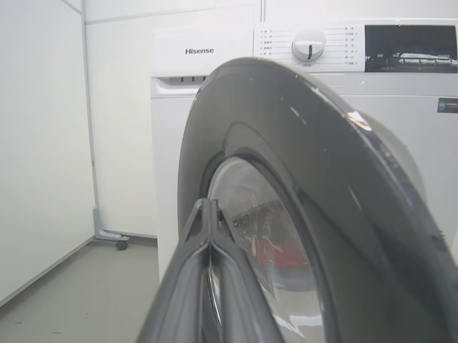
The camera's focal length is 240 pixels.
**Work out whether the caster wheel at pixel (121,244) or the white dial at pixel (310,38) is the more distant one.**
the caster wheel

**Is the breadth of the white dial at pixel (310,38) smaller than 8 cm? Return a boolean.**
true

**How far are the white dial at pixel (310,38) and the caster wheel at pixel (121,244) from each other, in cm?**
111.5 cm

